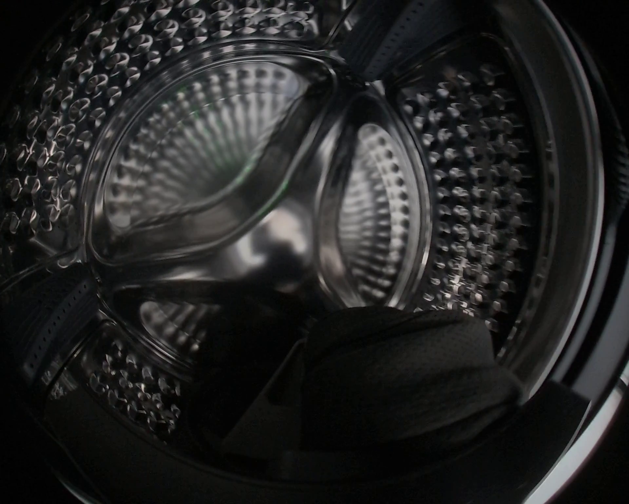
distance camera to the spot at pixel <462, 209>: 19.2 cm
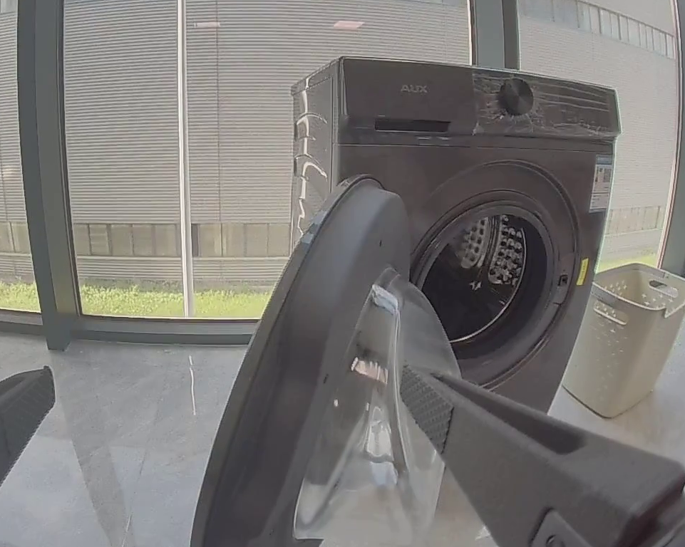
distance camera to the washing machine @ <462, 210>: 60.7 cm
